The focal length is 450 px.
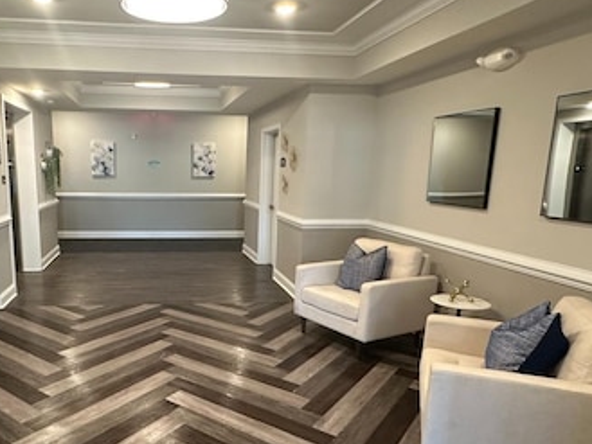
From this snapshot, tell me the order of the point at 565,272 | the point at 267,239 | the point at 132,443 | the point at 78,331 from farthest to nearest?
the point at 267,239 > the point at 78,331 > the point at 565,272 > the point at 132,443

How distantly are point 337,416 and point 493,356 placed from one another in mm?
911

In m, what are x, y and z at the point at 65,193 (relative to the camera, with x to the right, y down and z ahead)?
(-4.47, -0.56, 8.00)

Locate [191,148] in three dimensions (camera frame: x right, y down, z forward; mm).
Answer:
(-2119, -1420, 8697)

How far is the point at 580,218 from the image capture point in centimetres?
293

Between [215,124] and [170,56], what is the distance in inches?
187

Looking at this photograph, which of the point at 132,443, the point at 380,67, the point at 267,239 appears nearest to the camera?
the point at 132,443

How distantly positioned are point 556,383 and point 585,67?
1.82 m

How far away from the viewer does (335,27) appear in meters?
4.08

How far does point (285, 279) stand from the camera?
5474 millimetres

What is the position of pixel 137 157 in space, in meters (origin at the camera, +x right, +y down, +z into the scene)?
(-3.13, -1.25, 8.41)

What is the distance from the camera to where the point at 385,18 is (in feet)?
12.7

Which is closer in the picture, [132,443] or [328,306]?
[132,443]

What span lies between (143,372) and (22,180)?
3907 millimetres

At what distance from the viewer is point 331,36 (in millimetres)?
4272

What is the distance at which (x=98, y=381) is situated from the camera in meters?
2.75

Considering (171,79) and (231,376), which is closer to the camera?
(231,376)

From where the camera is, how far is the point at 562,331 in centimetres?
240

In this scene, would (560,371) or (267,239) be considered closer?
(560,371)

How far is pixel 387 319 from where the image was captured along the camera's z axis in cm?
360

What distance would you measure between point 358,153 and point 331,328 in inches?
81.6

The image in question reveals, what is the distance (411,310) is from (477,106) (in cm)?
159

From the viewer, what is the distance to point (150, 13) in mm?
2203
